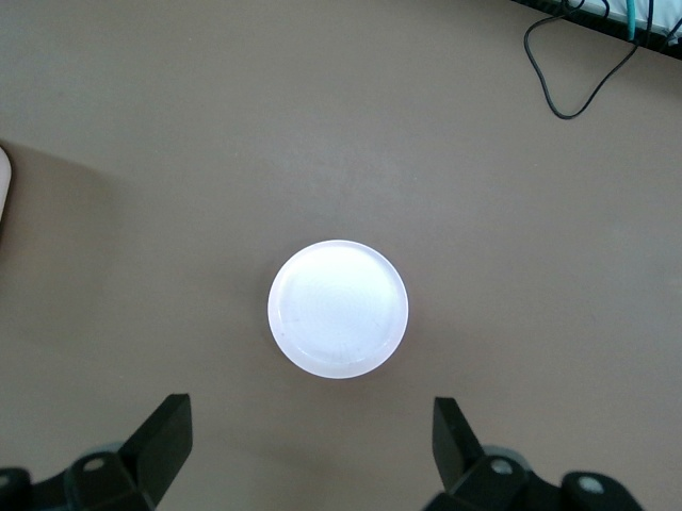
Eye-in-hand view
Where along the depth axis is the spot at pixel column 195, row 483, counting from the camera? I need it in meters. 0.580 m
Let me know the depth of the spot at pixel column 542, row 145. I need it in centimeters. 54.6 cm
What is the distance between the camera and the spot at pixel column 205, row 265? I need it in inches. 22.2 in
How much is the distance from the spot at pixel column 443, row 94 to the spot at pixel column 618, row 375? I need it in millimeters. 453 mm
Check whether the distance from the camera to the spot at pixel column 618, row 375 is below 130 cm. Yes
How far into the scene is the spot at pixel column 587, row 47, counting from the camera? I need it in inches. 21.2 in
